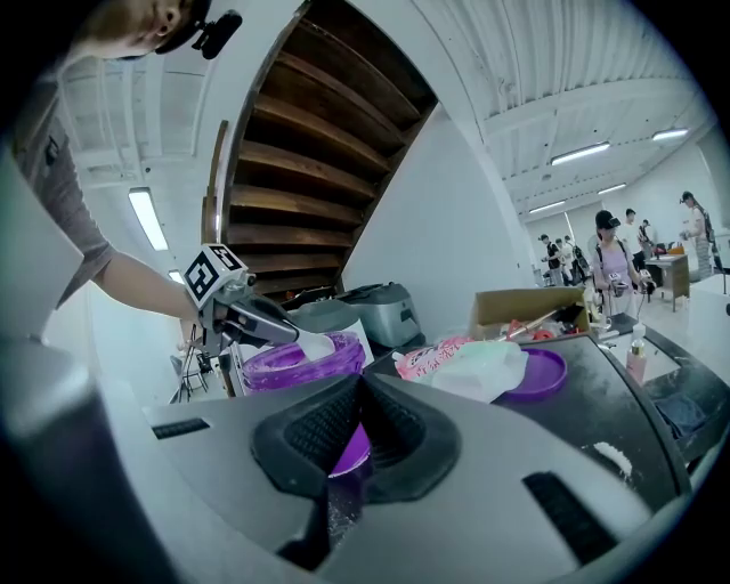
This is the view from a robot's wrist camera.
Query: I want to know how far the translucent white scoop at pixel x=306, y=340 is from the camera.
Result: Approx. 25.1 cm.
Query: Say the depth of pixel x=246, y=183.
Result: Approx. 88.1 cm.
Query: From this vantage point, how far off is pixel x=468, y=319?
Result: Approx. 124.3 cm.
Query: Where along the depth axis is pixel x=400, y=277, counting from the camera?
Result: Approx. 155.5 cm.
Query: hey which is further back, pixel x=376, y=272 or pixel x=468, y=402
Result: Pixel x=376, y=272.
